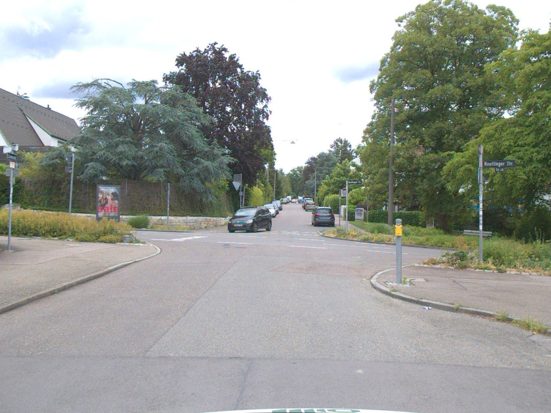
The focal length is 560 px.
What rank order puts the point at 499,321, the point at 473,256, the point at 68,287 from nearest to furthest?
1. the point at 499,321
2. the point at 68,287
3. the point at 473,256

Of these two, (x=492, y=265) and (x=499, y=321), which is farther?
(x=492, y=265)

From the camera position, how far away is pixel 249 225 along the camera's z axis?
35.8m

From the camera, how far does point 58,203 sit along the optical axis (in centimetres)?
3741

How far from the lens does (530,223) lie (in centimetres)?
3232

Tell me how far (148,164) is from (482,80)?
78.4 ft

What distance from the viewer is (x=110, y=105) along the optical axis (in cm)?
3633

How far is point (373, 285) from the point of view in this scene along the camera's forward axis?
1066cm

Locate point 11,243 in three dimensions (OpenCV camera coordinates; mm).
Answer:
(-8768, 1159, 18686)

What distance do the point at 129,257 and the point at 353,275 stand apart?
22.9 feet

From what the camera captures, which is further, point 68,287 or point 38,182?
point 38,182

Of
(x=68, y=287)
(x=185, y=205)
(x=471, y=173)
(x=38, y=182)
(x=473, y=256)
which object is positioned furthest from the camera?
(x=185, y=205)

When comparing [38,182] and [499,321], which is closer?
[499,321]

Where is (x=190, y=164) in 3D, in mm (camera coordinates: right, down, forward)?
(-6364, -2999, 41602)

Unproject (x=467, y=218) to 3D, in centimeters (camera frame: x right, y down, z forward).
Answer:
(1636, 95, 4713)

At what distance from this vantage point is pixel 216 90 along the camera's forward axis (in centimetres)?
5881

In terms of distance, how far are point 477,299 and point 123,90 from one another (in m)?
37.5

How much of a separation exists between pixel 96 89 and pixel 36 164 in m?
6.41

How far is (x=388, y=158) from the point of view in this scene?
39.1 meters

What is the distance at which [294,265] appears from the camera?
13784mm

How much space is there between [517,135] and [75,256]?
22.4 m

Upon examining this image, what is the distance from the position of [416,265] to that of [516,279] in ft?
10.2

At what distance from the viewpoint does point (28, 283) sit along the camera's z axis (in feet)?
34.0
